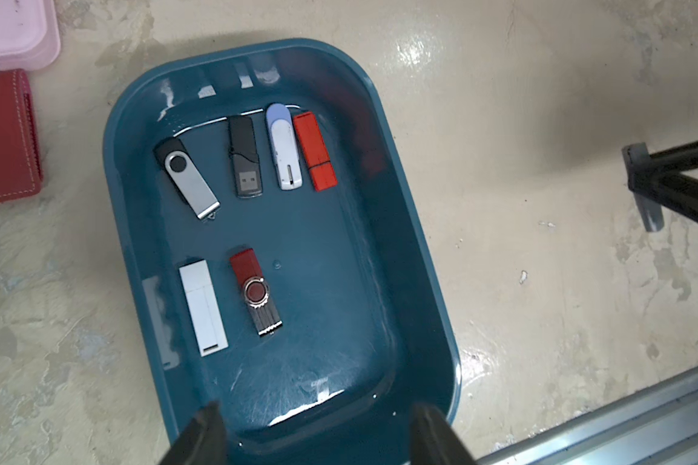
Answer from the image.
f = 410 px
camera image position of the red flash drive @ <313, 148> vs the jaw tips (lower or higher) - higher
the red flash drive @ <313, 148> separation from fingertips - 22 centimetres
